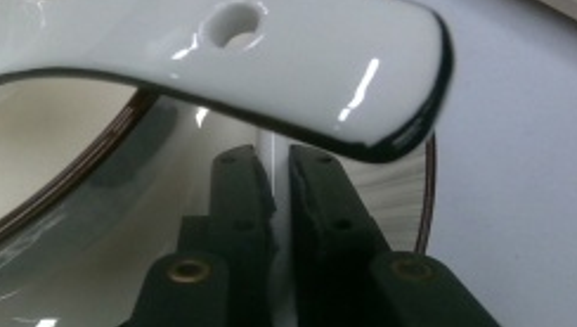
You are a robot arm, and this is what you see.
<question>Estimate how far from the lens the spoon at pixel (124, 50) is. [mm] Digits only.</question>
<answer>58</answer>
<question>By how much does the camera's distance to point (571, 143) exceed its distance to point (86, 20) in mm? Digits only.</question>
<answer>86</answer>
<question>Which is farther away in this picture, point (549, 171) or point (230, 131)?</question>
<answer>point (549, 171)</answer>
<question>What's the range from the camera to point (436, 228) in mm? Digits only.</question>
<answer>138</answer>
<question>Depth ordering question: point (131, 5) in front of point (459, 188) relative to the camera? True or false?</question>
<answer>true</answer>
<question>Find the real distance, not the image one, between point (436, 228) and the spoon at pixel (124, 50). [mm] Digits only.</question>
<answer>103</answer>
